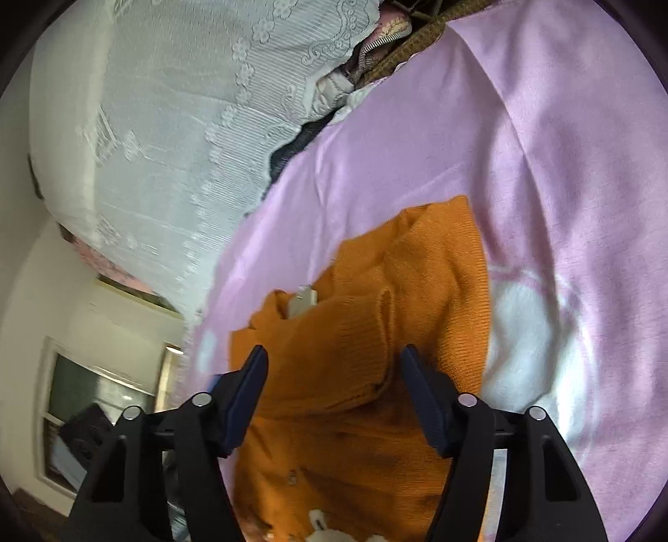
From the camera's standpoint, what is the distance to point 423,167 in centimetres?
18.2

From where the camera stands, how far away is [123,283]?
4.425ft

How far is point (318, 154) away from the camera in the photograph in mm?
322

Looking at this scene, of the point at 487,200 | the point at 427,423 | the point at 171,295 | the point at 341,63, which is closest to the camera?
the point at 427,423

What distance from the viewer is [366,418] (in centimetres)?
13.1

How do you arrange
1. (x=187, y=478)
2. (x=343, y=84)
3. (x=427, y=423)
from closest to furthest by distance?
1. (x=187, y=478)
2. (x=427, y=423)
3. (x=343, y=84)

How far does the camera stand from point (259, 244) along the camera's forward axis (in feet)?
1.515

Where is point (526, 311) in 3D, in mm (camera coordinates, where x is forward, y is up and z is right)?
(94, -13, 88)

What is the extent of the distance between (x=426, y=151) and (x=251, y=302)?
1.144ft

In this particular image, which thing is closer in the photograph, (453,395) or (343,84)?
(453,395)

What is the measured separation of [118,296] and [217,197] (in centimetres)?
150.8

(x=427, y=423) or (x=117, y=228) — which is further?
(x=117, y=228)

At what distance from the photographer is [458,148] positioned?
0.506 ft

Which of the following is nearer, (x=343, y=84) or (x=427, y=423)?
(x=427, y=423)

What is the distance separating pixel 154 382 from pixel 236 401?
1.995 m

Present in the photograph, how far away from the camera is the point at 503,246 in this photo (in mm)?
116

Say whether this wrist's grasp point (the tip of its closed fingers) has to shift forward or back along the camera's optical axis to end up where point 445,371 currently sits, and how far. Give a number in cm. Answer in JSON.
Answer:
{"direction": "back", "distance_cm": 2.9}

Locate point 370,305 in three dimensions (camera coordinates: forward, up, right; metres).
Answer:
(0.133, -0.012, 0.018)

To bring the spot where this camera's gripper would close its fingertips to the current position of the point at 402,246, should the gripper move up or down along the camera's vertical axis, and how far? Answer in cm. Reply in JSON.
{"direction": "up", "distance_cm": 5.8}

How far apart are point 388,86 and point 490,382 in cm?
30.2

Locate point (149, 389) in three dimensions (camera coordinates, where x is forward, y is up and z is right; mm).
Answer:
(1400, -776, -1366)

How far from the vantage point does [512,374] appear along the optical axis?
8.9 cm

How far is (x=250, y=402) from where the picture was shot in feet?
0.293

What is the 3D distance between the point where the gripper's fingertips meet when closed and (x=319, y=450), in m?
0.087

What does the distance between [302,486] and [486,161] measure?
10.40 inches

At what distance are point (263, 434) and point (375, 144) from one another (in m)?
0.317

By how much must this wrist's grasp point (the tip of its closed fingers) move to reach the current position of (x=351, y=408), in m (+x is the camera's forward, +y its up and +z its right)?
(0.009, -0.037, 0.008)
